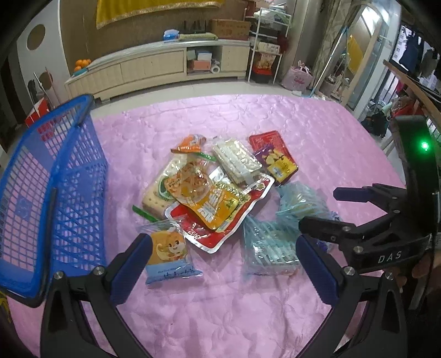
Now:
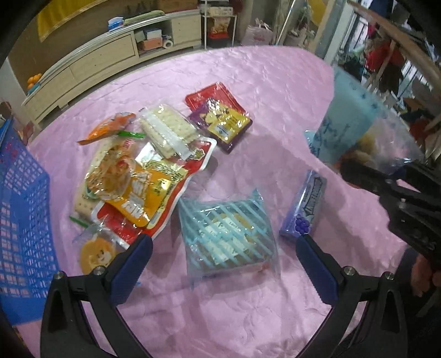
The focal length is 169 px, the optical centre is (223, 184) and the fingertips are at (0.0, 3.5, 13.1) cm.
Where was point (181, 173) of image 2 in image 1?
[246, 197]
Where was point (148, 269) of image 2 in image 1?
[206, 263]
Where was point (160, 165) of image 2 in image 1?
[230, 187]
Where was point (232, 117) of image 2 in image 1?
[285, 163]
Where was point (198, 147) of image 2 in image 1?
[260, 180]
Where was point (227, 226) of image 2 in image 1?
[280, 237]
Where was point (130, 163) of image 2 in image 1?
[207, 179]
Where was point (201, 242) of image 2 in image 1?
[263, 245]
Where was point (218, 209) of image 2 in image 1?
[276, 225]
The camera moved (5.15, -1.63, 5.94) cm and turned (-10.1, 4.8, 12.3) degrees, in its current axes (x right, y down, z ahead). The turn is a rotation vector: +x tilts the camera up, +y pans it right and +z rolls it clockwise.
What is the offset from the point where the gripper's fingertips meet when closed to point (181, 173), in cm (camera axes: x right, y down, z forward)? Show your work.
Match in image 1: (246, 197)
Lens distortion: small
Without the rotation = (246, 197) rotated by (10.1, -4.8, -12.3) degrees = (231, 164)
Disparity in x = 231 - 181 = 50 px
Pixels from centre = 231 - 223 = 8 px
Depth = (focal length × move right - pixels from centre × move ahead) / disparity = (169 × 5.15 - 8 × 5.94) / 50 = (870.35 - 47.52) / 50 = 822.83 / 50 = 16.5 cm
Right of the camera = (x - centre x) × depth / focal length = (181 - 223) × 16.5 / 169 = -4.1 cm
Down from the camera = (y - centre y) × depth / focal length = (173 - 184) × 16.5 / 169 = -1.1 cm
Offset = (right, down, depth) - fingertips = (-4.1, -1.1, 16.5) - (0.0, 3.5, 13.1) = (-4.1, -4.6, 3.4) cm
Between the fingers? no
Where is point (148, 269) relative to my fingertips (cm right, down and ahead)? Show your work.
Match in image 1: (206, 263)
Lens distortion: too large to triangulate
Depth by eye ≈ 13.0 cm
Right of the camera ≈ -6.9 cm
Down from the camera ≈ 7.7 cm
Offset = (right, down, depth) - fingertips = (-6.9, 7.7, 13.0) - (0.0, 3.5, 13.1) = (-6.9, 4.2, -0.1) cm
Between the fingers? no
